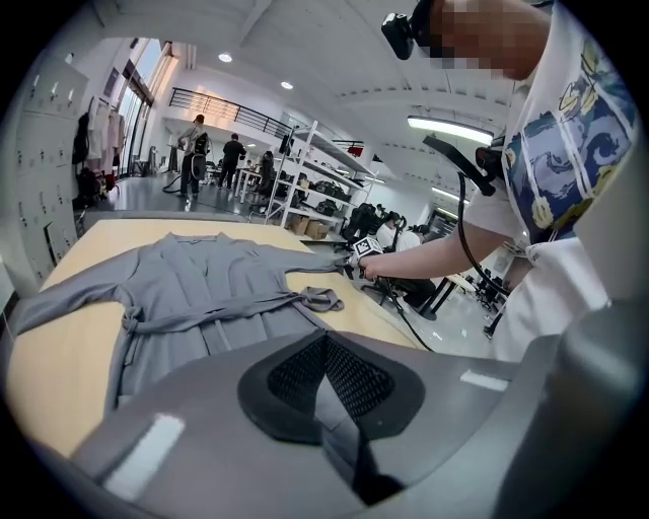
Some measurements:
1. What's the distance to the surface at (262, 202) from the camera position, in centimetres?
That's 323.3 cm.
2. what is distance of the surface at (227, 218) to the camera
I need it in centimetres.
230.3 cm or so.
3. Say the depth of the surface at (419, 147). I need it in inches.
About 106.6 in from the camera.
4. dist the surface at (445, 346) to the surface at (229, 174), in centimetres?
About 610.2 cm.
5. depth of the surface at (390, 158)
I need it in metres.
I'd say 3.931 m.
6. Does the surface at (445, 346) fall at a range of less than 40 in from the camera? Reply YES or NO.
NO
